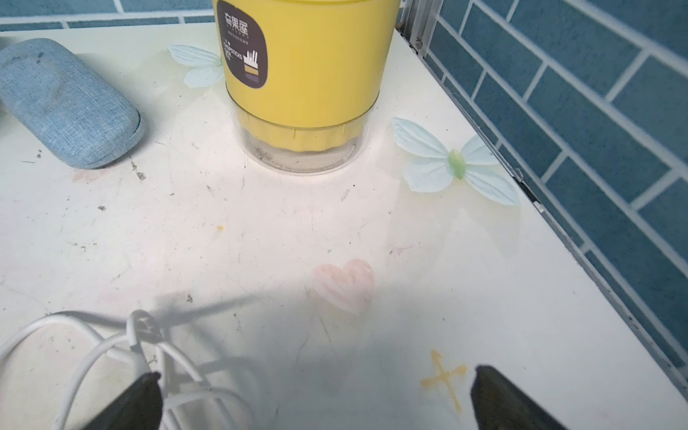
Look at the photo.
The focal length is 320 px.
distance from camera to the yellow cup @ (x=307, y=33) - 15 centimeters
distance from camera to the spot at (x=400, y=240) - 22 centimeters
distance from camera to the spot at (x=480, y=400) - 10 centimeters
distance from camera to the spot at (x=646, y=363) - 20 centimeters
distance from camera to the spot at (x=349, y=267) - 20 centimeters
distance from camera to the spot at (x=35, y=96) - 19 centimeters
